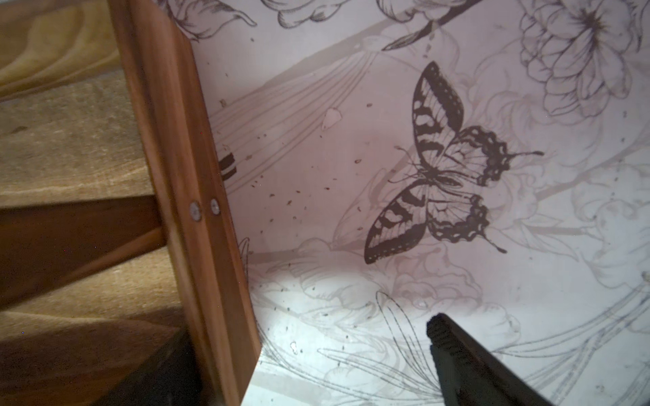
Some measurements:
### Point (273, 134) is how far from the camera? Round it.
about 0.11 meters

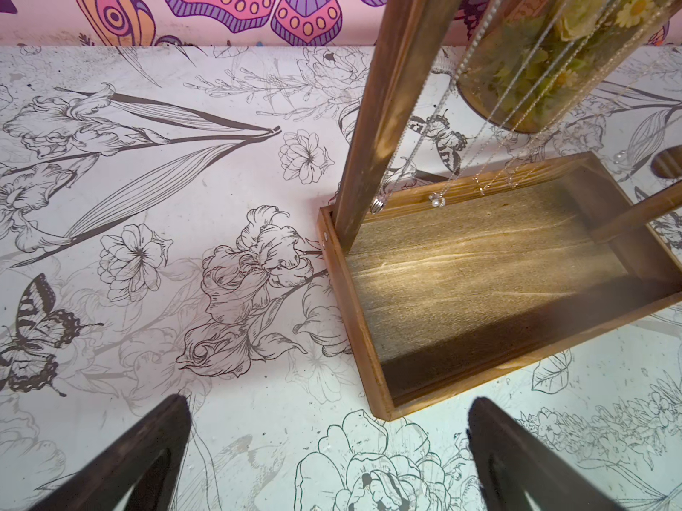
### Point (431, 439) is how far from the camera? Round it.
about 0.21 meters

